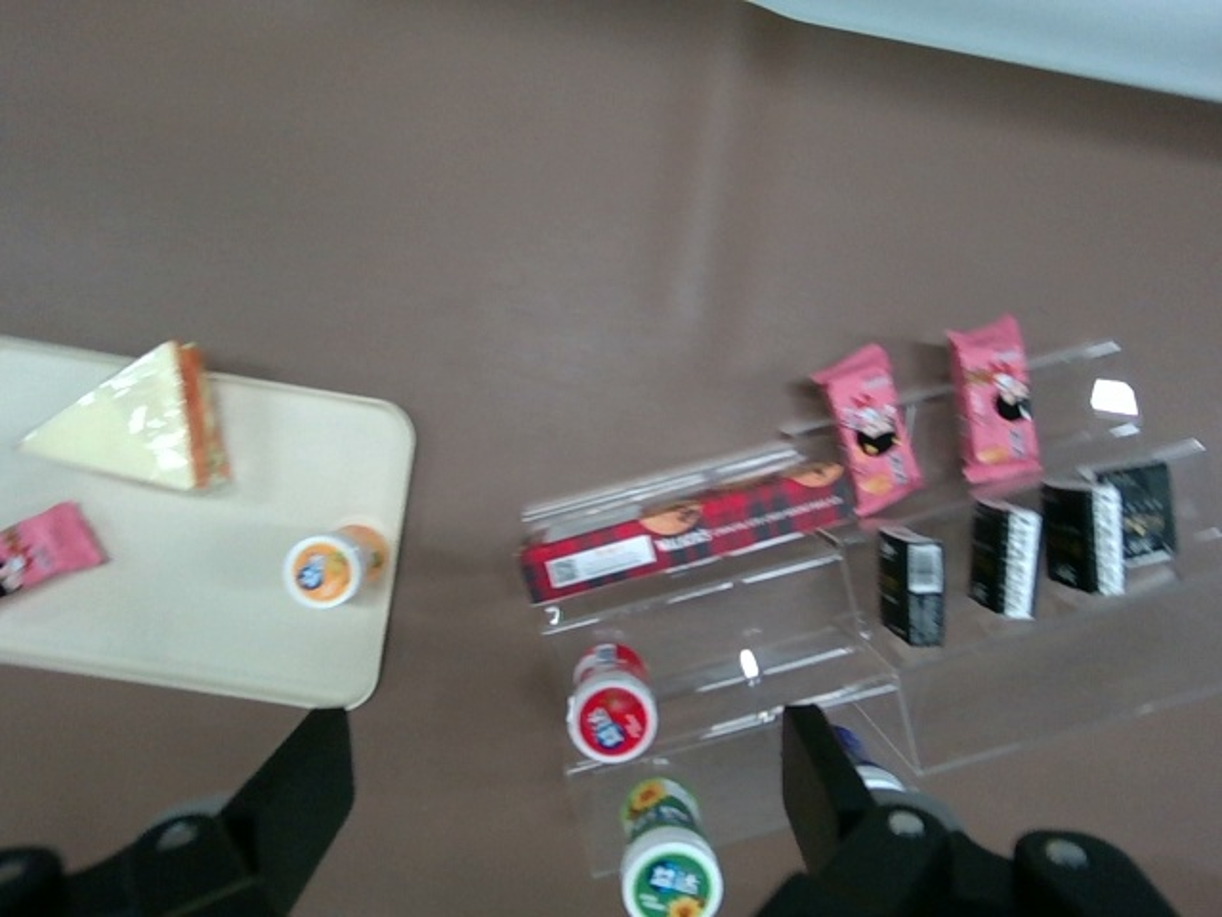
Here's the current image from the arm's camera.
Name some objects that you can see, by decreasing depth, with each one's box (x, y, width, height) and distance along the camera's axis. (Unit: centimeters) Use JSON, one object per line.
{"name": "clear plastic organizer", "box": [523, 342, 699, 533], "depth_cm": 62.6}
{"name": "white tray", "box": [0, 336, 414, 373], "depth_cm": 62.0}
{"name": "pink snack packet", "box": [0, 502, 105, 96], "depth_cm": 58.9}
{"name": "wrapped triangular sandwich", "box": [19, 340, 212, 151], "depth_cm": 58.3}
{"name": "pink snack packet", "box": [947, 315, 94, 168], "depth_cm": 56.5}
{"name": "pink snack packet", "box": [811, 344, 111, 172], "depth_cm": 56.0}
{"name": "red plaid cookie box", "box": [519, 462, 334, 142], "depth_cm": 51.6}
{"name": "small black box", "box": [1088, 460, 88, 107], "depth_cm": 51.4}
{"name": "small black box", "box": [1043, 480, 82, 116], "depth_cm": 49.6}
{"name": "small black box", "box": [968, 501, 73, 118], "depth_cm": 49.3}
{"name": "small black box", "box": [878, 527, 67, 119], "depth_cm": 48.8}

